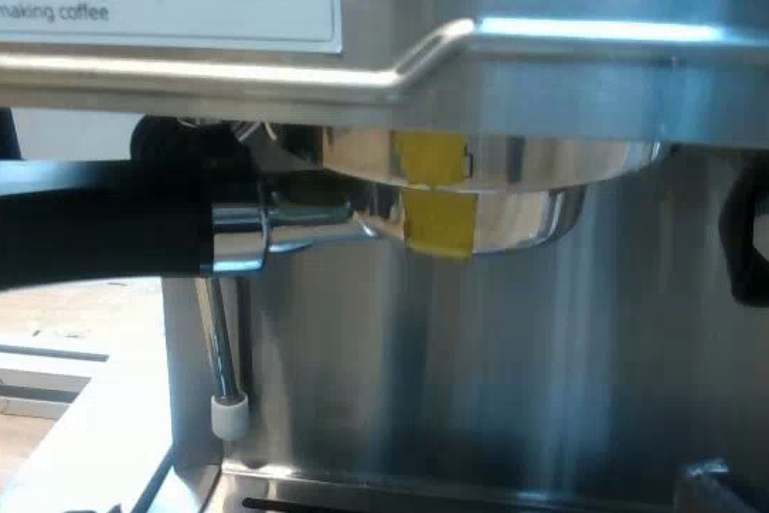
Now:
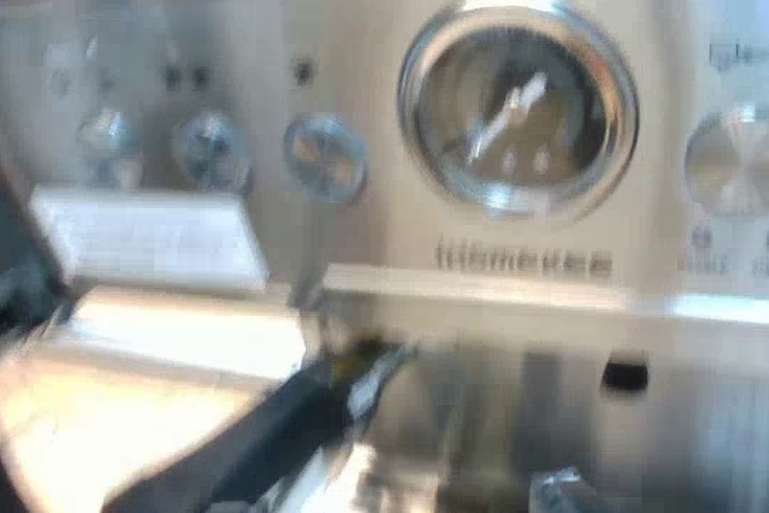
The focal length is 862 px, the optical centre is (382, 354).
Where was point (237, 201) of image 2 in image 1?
out of view
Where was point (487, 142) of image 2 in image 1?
out of view
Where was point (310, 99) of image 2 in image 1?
out of view
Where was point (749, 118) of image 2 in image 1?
out of view
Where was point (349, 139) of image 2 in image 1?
out of view
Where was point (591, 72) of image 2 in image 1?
out of view
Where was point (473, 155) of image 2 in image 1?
out of view
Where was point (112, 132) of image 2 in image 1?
out of view
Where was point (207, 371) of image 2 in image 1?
out of view
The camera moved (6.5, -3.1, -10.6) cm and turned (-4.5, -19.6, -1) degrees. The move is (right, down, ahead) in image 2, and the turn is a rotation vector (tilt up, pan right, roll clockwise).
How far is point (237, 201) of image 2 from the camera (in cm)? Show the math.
Match in image 1: out of view, so can't triangulate
Depth ≈ 21.1 cm
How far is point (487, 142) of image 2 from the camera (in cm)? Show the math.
Match in image 1: out of view, so can't triangulate
Depth ≈ 17.4 cm
